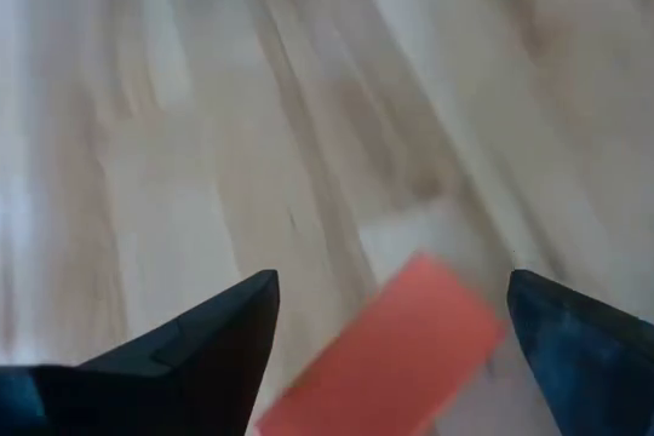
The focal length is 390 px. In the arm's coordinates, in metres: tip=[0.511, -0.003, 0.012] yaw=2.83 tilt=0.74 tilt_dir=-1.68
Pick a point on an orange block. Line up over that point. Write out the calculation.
Orange block: pixel (374, 389)
Where the gripper would land: (404, 301)
Error right in the picture ≈ -0.007 m
Error up in the picture ≈ -0.026 m
Picture right, in the arm's axes = (cos(yaw), sin(yaw)) = (cos(2.83), sin(2.83)) = (-0.952, 0.307)
Picture up, in the arm's axes = (-sin(yaw), cos(yaw)) = (-0.307, -0.952)
Move = error right × picture right + error up × picture up = -0.007 × (-0.952, 0.307) + (-0.026) × (-0.307, -0.952) = (0.015, 0.023) m
New position = tip + move = (0.511, -0.003) + (0.015, 0.023) = (0.526, 0.020) m
Length of the move = √(0.015² + 0.023²) = 0.027 m
Lined up before moving (within 0.02 m)? 0.027 ≥ 0.02, so no
